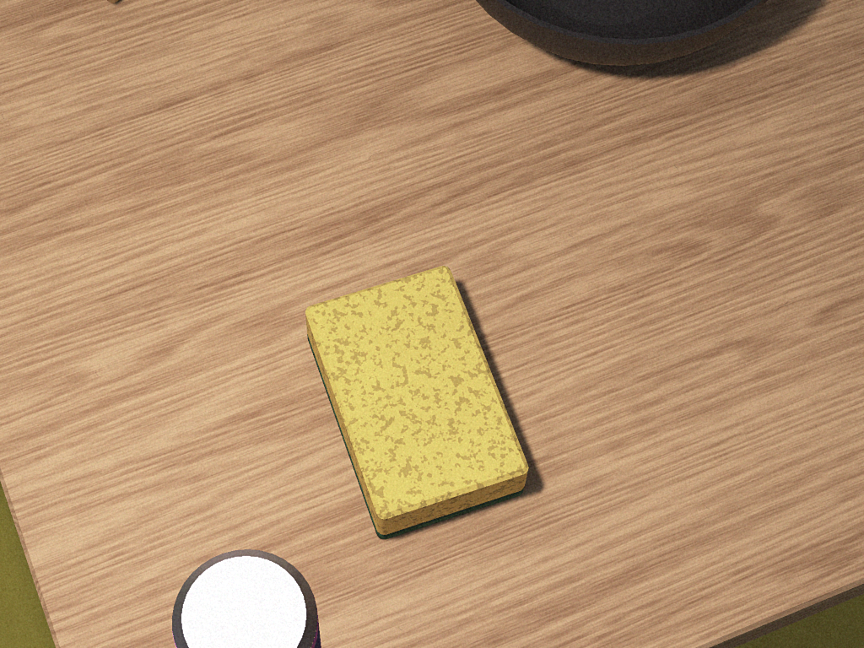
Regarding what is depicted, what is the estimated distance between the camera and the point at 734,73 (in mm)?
904

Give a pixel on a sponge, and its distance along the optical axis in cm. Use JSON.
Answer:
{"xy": [415, 402], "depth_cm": 78.8}

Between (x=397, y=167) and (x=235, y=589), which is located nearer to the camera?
(x=235, y=589)

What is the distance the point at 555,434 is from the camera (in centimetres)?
81.7

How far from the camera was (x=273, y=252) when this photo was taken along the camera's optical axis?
2.799 feet

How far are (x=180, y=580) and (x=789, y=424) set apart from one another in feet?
0.948

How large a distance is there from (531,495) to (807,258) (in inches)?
7.28

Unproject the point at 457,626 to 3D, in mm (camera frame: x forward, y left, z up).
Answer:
(778, -11, -133)

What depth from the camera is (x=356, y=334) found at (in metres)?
0.801

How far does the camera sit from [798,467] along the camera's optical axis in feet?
2.671

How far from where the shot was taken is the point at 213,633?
2.090 feet

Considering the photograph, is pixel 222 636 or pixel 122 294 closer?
pixel 222 636

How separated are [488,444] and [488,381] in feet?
0.099

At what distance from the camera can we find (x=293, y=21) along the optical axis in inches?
35.83

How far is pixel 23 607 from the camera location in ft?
5.064

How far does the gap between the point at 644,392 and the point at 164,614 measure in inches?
9.55

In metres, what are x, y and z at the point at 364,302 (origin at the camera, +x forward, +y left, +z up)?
(0.808, 0.031, 0.010)

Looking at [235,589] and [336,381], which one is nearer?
[235,589]
